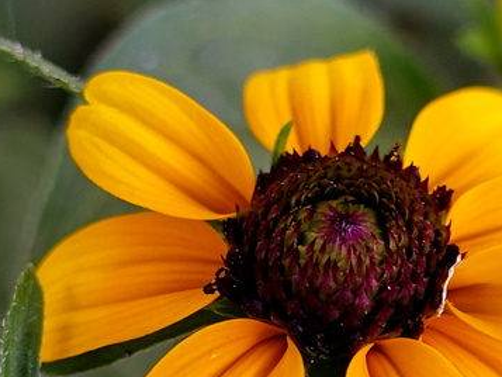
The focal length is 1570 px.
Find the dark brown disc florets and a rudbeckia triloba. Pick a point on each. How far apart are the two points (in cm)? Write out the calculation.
Dark brown disc florets: at (339, 249), depth ~ 9.7 cm
Rudbeckia triloba: at (342, 293), depth ~ 9.7 cm
Gap across the image ~ 0.3 cm
Depth gap = 9.7 - 9.7 = 0.0 cm
Straight-line distance = sqrt(gap across the image**2 + depth gap**2) = sqrt(0.3**2 + 0.0**2) = 0.3 cm
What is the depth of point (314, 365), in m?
0.10
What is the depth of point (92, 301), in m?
0.10
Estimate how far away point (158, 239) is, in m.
0.10
